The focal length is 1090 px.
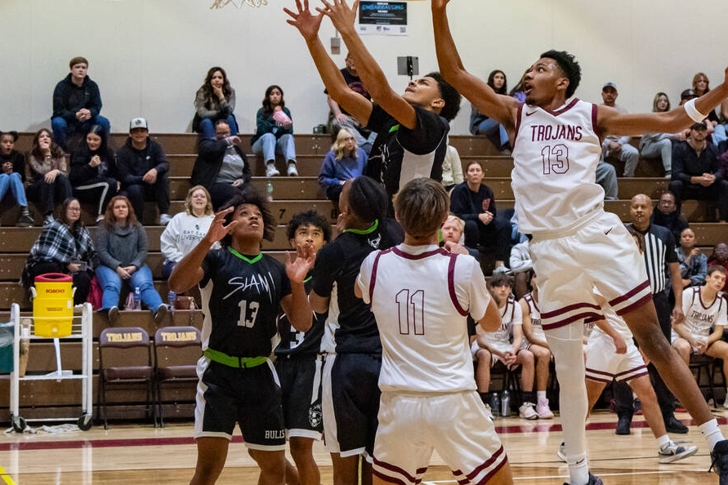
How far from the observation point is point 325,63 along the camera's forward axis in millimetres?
5022

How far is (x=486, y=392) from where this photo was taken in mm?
11154

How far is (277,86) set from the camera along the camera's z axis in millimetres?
15635

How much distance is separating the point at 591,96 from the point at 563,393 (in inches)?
505

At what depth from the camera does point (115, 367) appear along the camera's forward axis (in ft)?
35.8

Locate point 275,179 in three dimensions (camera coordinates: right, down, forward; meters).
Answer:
(-1.12, -0.81, 13.93)

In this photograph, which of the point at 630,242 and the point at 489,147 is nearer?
the point at 630,242

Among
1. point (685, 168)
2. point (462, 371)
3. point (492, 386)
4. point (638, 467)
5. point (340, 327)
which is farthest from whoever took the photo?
point (685, 168)

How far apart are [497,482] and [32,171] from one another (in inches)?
398

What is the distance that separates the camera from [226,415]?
512cm

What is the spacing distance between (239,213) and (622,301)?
6.01 ft

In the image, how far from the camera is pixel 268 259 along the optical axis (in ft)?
17.6

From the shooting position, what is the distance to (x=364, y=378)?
15.6 feet

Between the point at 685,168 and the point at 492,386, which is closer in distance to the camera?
the point at 492,386

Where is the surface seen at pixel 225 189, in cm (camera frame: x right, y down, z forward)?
(-162, -62, 1274)

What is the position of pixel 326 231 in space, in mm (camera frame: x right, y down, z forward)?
(-191, -56, 5569)

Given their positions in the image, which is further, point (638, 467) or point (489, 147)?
point (489, 147)

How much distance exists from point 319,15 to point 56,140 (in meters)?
9.78

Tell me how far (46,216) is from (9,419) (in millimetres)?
2437

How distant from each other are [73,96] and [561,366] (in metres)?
10.5

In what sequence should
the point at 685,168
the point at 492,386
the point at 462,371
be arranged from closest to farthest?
1. the point at 462,371
2. the point at 492,386
3. the point at 685,168

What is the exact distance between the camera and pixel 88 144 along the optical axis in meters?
13.4

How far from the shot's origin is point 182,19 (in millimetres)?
16074
